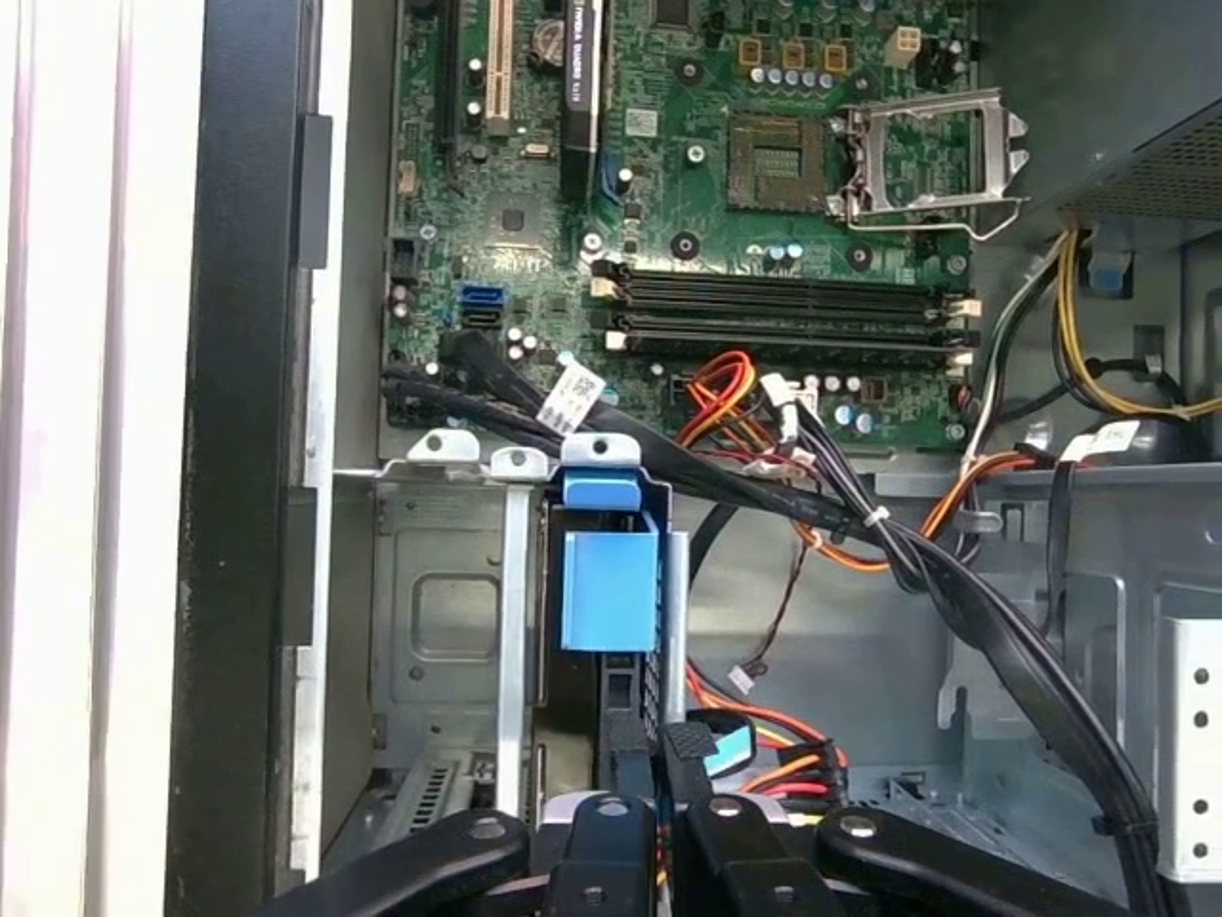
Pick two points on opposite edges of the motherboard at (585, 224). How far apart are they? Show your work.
Real size ~ 22.5 cm
Edge pixels: (390, 224), (934, 224)
Size in the image = 934 - 390 = 544 px
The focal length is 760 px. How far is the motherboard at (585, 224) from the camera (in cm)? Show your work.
Distance from the camera = focal length * real size / size in the image = 760 * 22.5 / 544 = 31.4 cm
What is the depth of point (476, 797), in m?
0.27
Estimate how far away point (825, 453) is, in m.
0.27
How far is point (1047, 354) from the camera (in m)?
0.34
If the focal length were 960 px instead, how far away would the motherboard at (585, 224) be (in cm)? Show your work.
Distance from the camera = focal length * real size / size in the image = 960 * 22.5 / 544 = 39.7 cm
